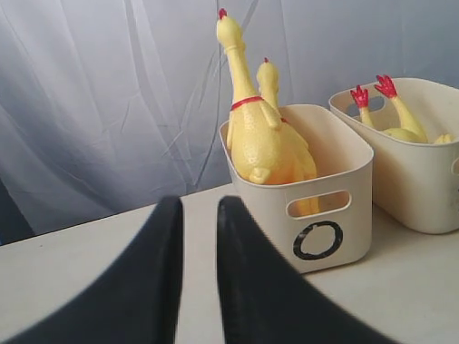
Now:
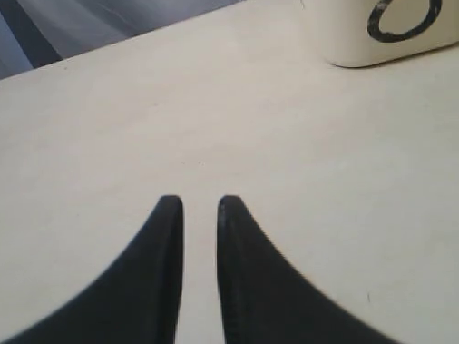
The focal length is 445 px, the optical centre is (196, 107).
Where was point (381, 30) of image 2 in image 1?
[302, 251]
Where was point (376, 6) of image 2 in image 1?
[298, 236]
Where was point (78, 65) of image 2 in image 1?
[52, 244]
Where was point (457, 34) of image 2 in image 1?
[356, 256]
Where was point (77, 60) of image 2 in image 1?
[51, 238]
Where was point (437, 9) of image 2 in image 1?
[340, 239]
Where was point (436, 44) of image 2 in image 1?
[342, 262]
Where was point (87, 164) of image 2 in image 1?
out of view
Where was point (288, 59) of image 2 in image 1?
hidden
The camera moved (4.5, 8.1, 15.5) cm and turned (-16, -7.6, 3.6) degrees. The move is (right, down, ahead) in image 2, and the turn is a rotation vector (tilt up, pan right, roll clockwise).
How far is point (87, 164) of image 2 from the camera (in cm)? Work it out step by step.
Same point in image 1: out of view, so can't triangulate
Depth by eye ≈ 45.1 cm
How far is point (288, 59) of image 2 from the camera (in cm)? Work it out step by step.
Same point in image 1: hidden, so can't triangulate
Depth by eye ≈ 50.0 cm
